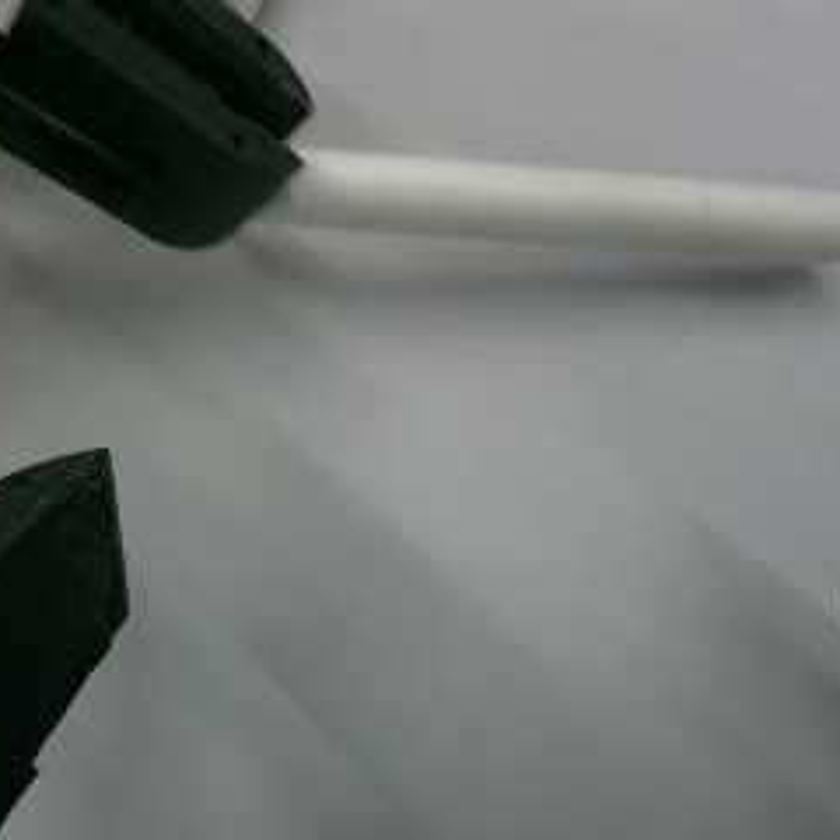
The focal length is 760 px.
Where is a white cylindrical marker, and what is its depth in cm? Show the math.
Location: (691, 218)
Edge pixels: (561, 242), (568, 172)
Size in pixels = √((568 - 561)² + (242 - 172)²) = 70 px
Actual size ≈ 1.1 cm
Depth = focal length · actual size / size in pixels = 760 · 1.1 / 70 = 11.9 cm
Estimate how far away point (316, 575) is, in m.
0.118
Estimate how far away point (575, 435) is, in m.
0.126
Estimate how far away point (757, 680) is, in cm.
10.8
